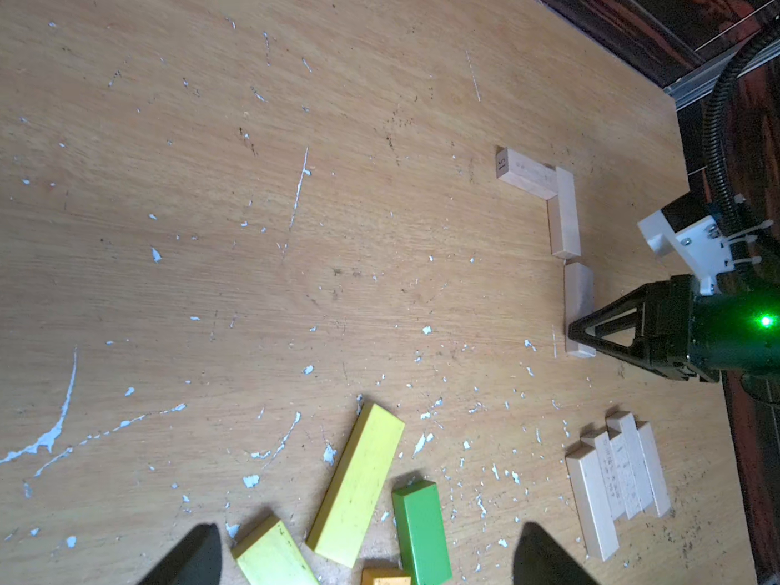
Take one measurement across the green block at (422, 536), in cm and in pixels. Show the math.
True span ≈ 3.3 cm
Opposite edges: (399, 541), (445, 533)
Apparent span = √((445 - 399)² + (541 - 533)²) = 47 px
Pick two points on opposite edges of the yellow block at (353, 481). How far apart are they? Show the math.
True span ≈ 3.1 cm
Opposite edges: (334, 474), (379, 492)
Apparent span = √((379 - 334)² + (492 - 474)²) = 48 px
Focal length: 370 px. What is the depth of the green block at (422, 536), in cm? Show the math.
Distance from the camera = focal length · true span / apparent span = 370 · 3.3 / 47 = 26.0 cm
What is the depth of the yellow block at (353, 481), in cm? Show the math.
Distance from the camera = focal length · true span / apparent span = 370 · 3.1 / 48 = 23.9 cm
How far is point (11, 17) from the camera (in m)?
0.191
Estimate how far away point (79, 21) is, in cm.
20.6
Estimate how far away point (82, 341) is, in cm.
18.7
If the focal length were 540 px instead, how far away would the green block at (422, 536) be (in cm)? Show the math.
Distance from the camera = focal length · true span / apparent span = 540 · 3.3 / 47 = 37.9 cm
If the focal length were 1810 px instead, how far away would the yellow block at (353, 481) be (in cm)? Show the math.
Distance from the camera = focal length · true span / apparent span = 1810 · 3.1 / 48 = 116.9 cm
